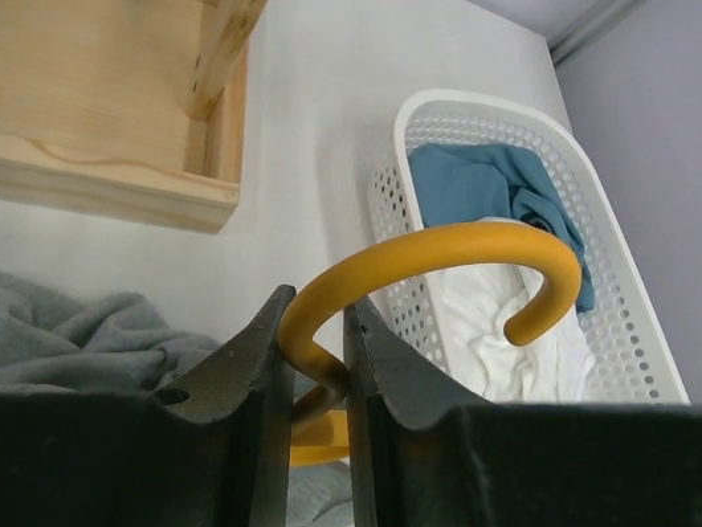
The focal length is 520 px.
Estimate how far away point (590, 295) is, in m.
0.480
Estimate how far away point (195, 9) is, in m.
0.453
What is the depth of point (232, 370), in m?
0.087
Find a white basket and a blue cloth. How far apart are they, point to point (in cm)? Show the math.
White basket: pixel (635, 368), depth ≈ 45.2 cm
Blue cloth: pixel (464, 183), depth ≈ 48.1 cm
Offset across the image ≈ 21.9 cm
Depth offset = 48.1 − 45.2 = 2.9 cm
Distance = √(offset across the image² + depth offset²) = √(21.9² + 2.9²) = 22.1 cm
